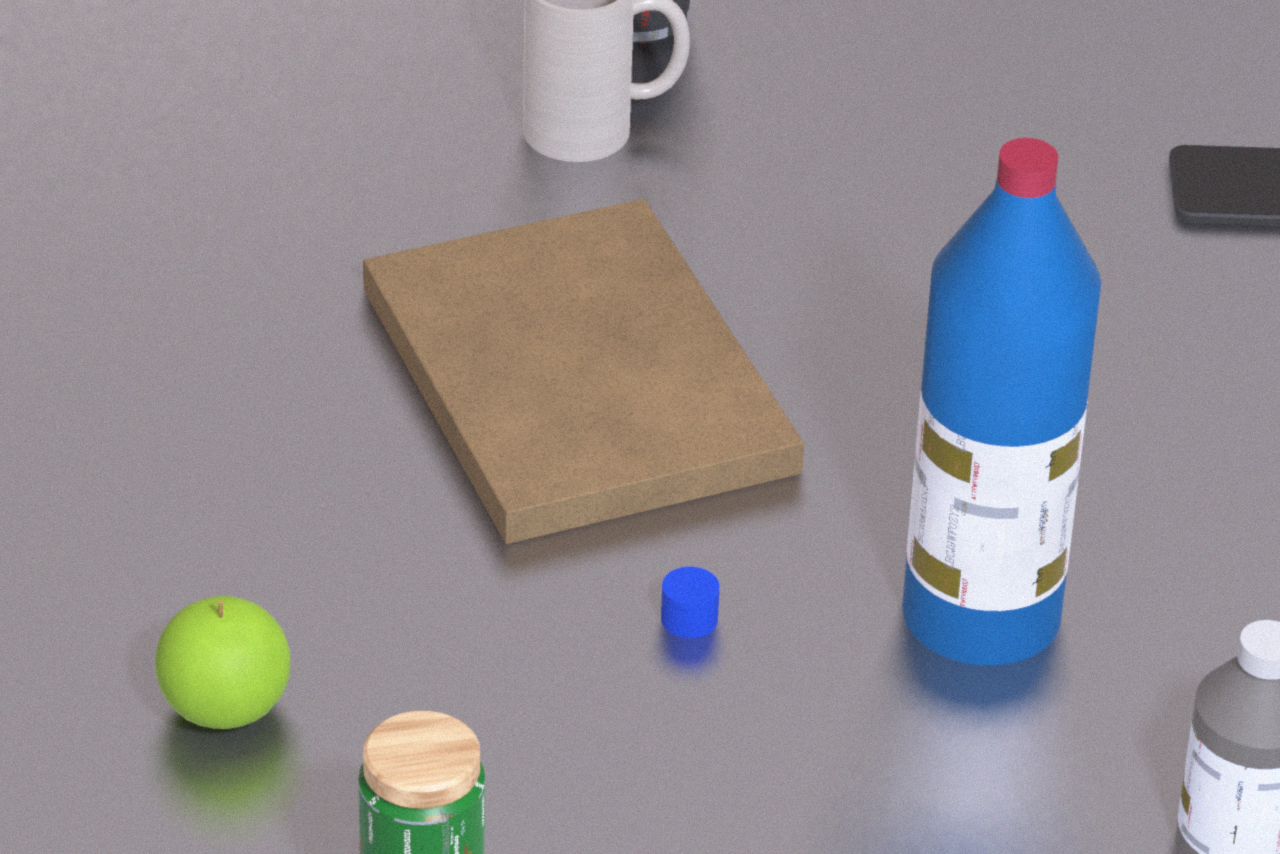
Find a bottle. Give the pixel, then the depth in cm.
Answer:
[1001,420], 229.4 cm

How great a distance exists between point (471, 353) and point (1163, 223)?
1.491 ft

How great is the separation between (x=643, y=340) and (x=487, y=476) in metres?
0.153

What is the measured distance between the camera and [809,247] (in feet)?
8.819

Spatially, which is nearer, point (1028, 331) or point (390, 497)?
point (1028, 331)

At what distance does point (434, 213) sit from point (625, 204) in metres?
0.120

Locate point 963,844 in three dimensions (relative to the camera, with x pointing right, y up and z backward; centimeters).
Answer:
(16.8, -21.7, -229.8)

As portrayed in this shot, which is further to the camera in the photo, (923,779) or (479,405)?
(479,405)

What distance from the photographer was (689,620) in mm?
2406

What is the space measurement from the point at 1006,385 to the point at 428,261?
0.476 metres

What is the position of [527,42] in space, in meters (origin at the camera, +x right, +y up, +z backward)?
(-0.069, 0.236, -2.717)

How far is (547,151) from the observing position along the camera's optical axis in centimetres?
275.0

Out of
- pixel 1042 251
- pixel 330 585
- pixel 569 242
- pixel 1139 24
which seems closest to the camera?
pixel 1042 251

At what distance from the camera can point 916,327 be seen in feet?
8.630

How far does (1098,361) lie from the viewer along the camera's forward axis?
2610mm

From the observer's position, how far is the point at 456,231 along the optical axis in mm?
2691

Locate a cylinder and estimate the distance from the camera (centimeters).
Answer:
(690, 602), 240.0 centimeters

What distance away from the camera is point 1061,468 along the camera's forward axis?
7.645 ft

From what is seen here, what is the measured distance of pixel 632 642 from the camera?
2.410 meters
